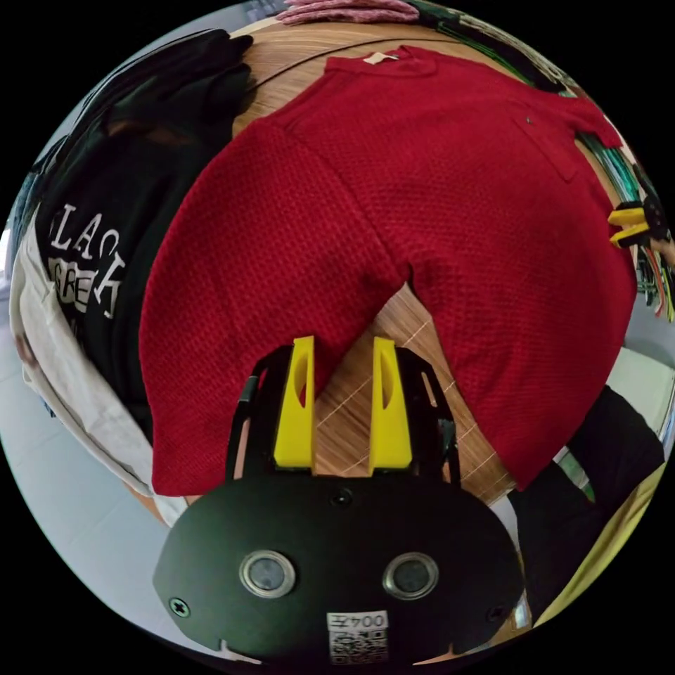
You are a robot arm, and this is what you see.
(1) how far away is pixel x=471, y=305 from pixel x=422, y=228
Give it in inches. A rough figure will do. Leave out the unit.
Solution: 3
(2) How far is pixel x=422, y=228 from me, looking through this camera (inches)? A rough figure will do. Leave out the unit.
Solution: 5
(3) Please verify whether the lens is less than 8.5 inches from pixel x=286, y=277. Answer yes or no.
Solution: Yes
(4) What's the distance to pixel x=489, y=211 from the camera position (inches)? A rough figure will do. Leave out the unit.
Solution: 5
